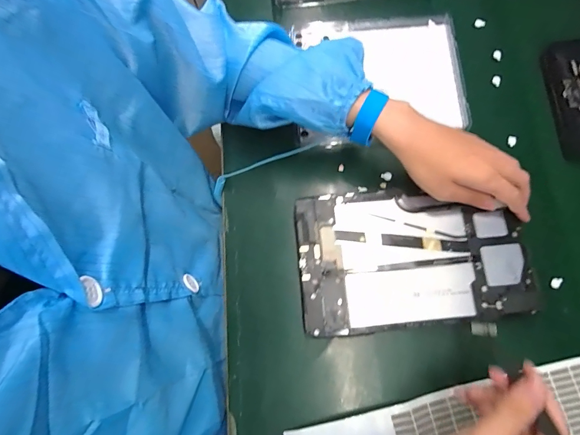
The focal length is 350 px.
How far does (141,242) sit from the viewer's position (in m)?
0.277

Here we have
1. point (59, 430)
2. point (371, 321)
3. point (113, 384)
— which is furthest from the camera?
point (371, 321)

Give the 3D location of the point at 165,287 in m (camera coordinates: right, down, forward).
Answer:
(-0.105, 0.060, 0.299)

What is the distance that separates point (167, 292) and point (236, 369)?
0.136m

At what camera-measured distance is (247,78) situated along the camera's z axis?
1.187 ft

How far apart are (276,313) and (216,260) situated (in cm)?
9.2

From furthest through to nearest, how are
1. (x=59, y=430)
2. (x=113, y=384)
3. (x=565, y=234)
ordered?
(x=565, y=234) > (x=113, y=384) > (x=59, y=430)

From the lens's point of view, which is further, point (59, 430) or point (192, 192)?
point (192, 192)

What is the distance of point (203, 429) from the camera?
34.3 centimetres

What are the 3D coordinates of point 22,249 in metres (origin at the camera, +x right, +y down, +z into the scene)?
(-0.133, 0.016, 0.179)

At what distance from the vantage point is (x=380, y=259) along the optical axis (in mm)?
373

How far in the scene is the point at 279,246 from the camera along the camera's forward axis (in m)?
0.424

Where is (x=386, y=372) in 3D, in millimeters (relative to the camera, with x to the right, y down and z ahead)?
(105, 169, 371)

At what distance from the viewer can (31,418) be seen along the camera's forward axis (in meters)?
0.176

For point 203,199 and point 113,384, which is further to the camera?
point 203,199

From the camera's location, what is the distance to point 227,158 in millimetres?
446

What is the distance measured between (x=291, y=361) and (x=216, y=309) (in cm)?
9.9

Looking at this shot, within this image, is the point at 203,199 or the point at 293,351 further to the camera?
the point at 203,199

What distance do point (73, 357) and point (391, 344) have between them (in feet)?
0.994

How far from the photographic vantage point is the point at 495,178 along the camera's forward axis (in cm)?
33.5

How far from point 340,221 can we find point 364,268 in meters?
0.057

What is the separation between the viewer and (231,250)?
1.371ft

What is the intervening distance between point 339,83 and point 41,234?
269 mm
